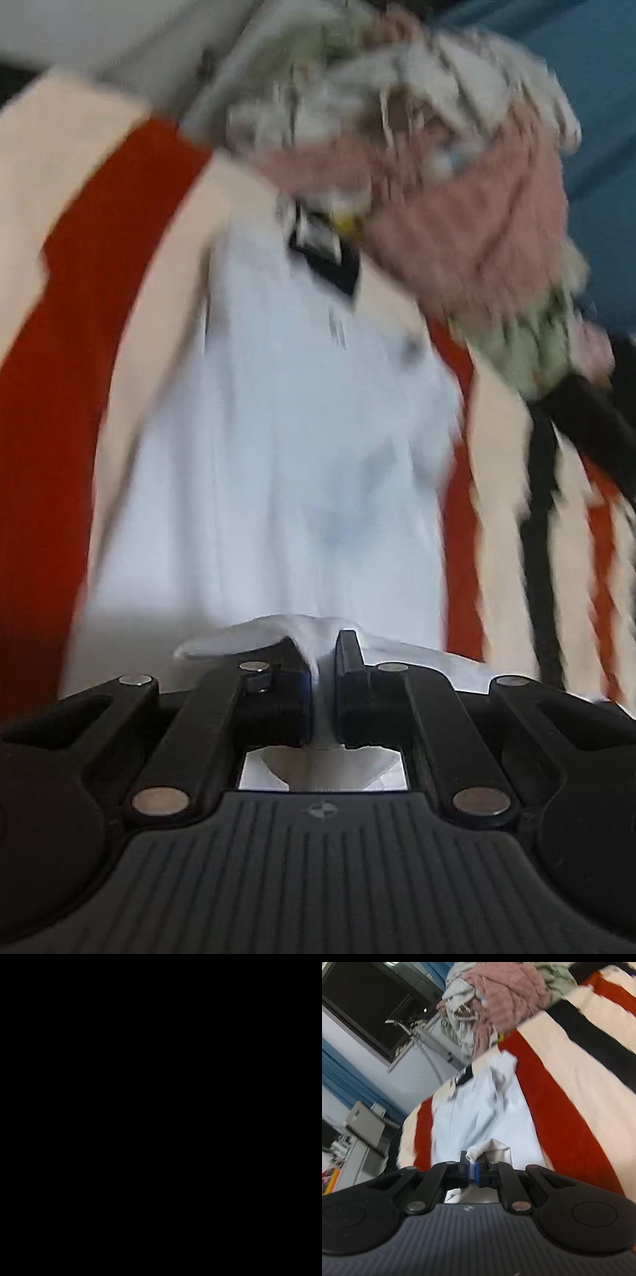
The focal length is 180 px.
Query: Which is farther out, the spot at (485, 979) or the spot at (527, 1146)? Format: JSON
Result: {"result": "spot at (485, 979)"}
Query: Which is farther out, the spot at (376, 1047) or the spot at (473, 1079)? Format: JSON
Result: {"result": "spot at (376, 1047)"}
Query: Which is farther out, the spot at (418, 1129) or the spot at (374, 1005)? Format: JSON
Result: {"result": "spot at (374, 1005)"}
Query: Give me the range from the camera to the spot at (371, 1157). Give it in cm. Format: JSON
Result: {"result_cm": 138.5}
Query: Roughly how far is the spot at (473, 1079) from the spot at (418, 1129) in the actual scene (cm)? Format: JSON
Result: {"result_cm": 27.3}
